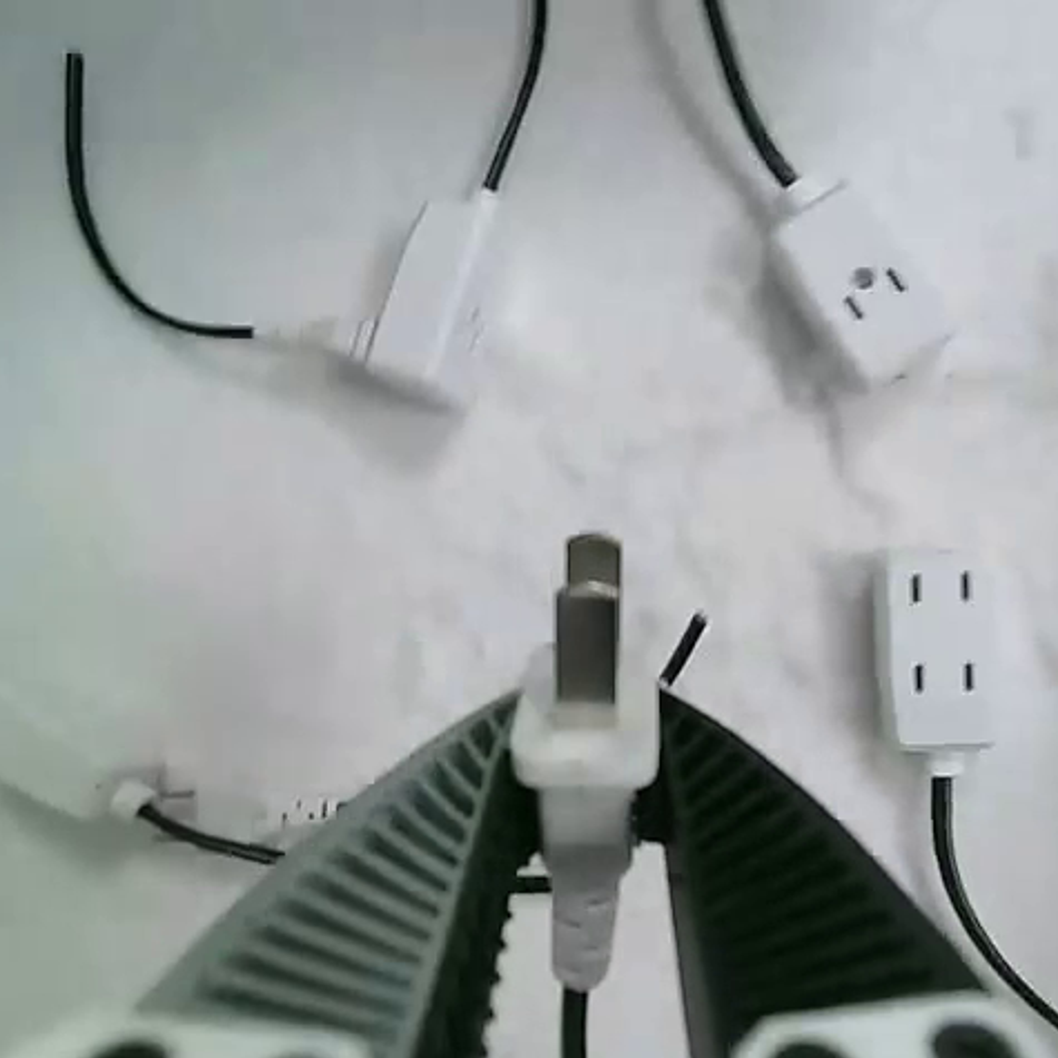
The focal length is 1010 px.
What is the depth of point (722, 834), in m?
0.104
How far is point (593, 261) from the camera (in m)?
0.268
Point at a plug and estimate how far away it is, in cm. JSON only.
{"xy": [863, 295], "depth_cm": 25.1}
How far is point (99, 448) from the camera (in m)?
0.291
